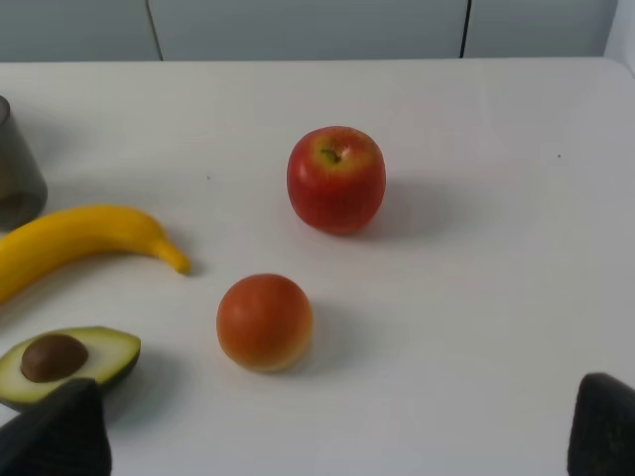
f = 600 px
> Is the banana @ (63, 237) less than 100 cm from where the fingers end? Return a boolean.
True
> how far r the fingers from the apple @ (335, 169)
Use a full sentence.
The straight-line distance between the gripper tips and the apple @ (335, 169) is 13.3 in.
